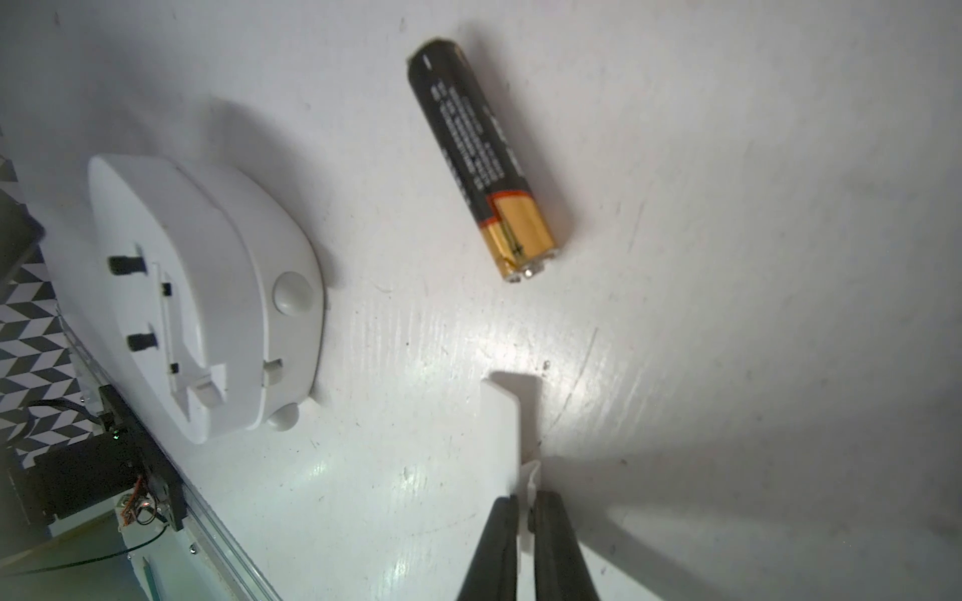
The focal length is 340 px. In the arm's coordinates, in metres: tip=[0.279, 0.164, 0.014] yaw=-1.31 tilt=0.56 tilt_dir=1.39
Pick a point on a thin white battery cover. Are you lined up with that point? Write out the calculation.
Thin white battery cover: at (512, 416)
Spot straight below the gripper: (509, 500)
Gap right in the image ≈ 0.000 m
Gap up in the image ≈ 0.025 m
Image right, in the arm's axes = (cos(yaw), sin(yaw)) = (cos(-1.31), sin(-1.31)) = (0.258, -0.966)
Image up, in the arm's axes = (-sin(yaw), cos(yaw)) = (0.966, 0.258)
Move = gap right × image right + gap up × image up = 0.000 × (0.258, -0.966) + 0.025 × (0.966, 0.258) = (0.024, 0.006) m
Target = tip + move = (0.279, 0.164) + (0.024, 0.006) = (0.303, 0.170) m
Distance to move = √(0.024² + 0.006²) = 0.025 m
Lined up (within 0.02 m)? 0.025 ≥ 0.02, so no
